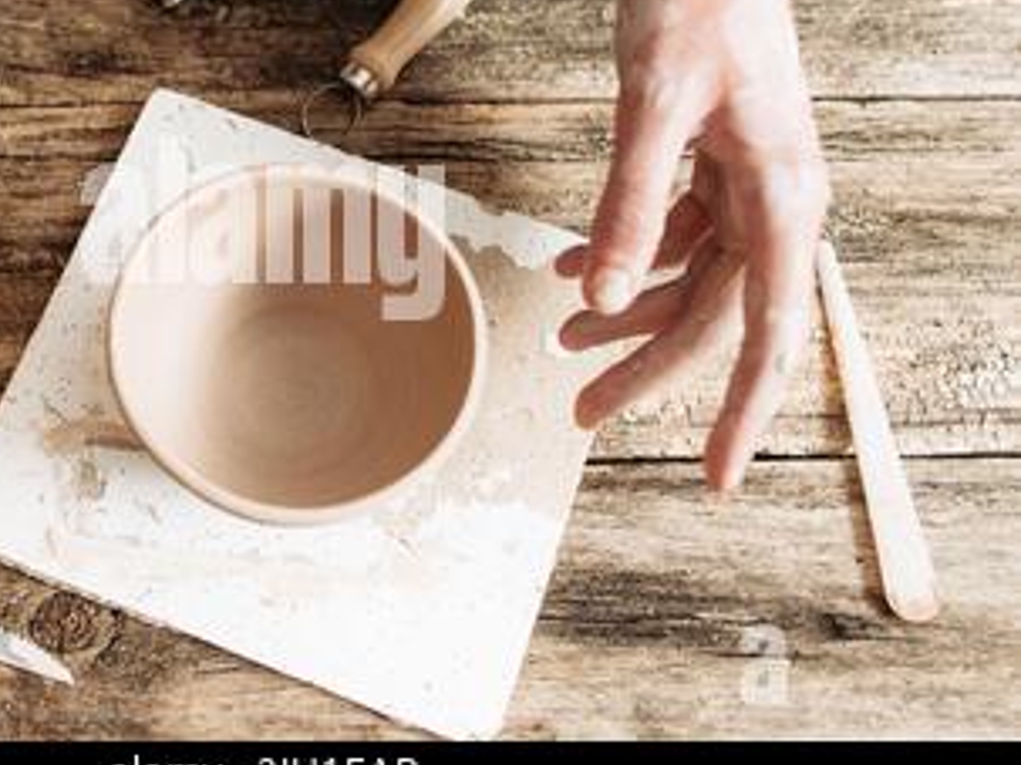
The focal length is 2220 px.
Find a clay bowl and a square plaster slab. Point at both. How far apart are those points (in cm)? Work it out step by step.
Clay bowl: pixel (294, 345), depth ≈ 81.1 cm
Square plaster slab: pixel (315, 584), depth ≈ 78.7 cm
Gap in the image plane ≈ 8.4 cm
Depth gap = 81.1 - 78.7 = 2.4 cm
Straight-line distance = sqrt(gap in the image plane^2 + depth gap^2) = sqrt(8.4^2 + 2.4^2) = 8.7 cm
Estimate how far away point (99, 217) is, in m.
0.839
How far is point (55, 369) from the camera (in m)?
0.816
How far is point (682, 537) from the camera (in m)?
0.795
